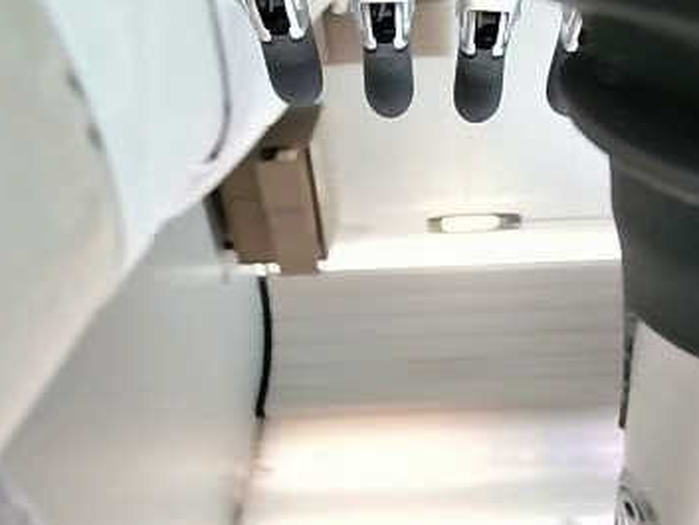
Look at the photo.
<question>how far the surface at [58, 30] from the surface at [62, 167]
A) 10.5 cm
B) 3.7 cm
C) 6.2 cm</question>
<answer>A</answer>
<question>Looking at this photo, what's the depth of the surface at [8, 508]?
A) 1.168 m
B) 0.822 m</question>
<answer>A</answer>
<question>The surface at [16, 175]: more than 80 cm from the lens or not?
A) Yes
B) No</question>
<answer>B</answer>
